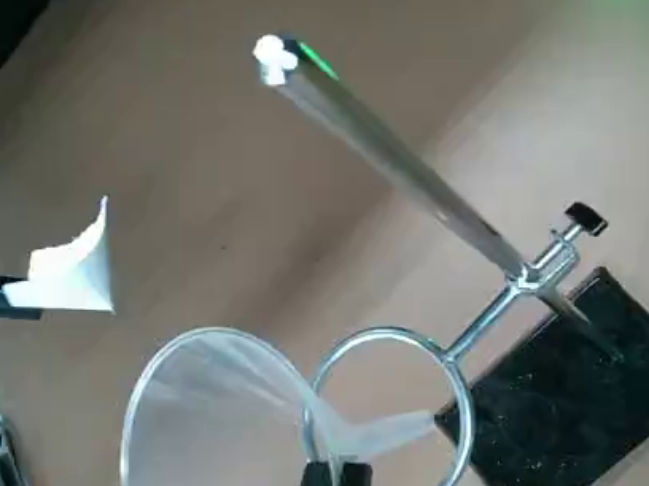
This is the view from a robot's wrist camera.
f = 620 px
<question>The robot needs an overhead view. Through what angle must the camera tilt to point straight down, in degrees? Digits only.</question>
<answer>36</answer>
